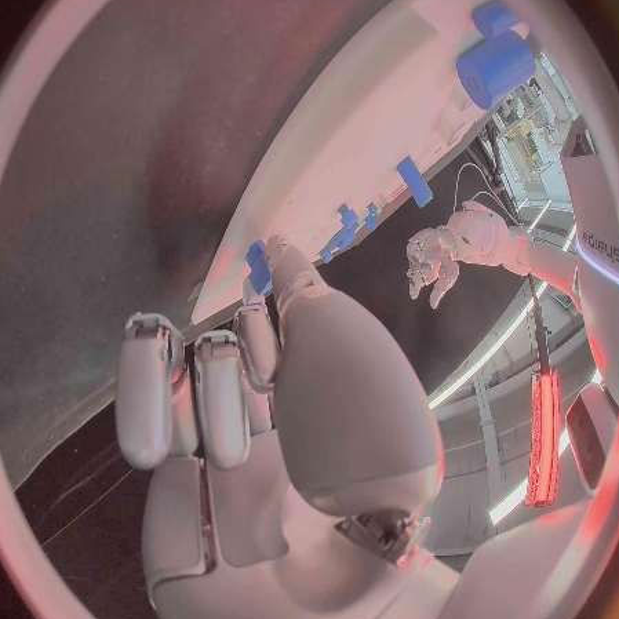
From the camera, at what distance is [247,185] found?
3.17 inches

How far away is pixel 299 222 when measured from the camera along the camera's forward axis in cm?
11.0

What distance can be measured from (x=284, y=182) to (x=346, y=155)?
3.2 cm

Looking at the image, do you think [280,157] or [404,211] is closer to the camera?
[280,157]

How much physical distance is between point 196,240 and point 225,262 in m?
0.032

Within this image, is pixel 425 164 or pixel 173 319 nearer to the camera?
pixel 173 319

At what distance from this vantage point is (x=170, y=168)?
0.144 feet

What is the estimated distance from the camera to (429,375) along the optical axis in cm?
111.7

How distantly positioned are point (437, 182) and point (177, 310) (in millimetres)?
967

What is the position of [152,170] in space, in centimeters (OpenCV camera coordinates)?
(-4.9, -3.6, 3.9)

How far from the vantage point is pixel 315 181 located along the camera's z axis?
0.263ft

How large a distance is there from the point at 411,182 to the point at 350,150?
97 millimetres

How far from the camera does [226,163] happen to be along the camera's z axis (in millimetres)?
61

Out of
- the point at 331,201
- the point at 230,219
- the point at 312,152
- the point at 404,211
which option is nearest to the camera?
the point at 312,152

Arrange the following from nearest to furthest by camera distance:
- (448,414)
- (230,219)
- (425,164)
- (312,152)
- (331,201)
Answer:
(312,152) < (230,219) < (331,201) < (425,164) < (448,414)

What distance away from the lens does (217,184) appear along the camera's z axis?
0.066m

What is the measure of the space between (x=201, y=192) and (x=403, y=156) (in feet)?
0.492

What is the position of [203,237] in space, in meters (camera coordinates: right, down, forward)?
(-0.056, -0.031, 0.086)

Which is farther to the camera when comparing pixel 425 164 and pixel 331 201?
pixel 425 164

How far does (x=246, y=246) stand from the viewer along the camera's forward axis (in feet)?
0.384

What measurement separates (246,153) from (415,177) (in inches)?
5.61

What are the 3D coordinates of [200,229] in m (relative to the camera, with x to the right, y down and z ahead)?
(-0.054, -0.033, 0.080)

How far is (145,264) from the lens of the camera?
6.5 centimetres
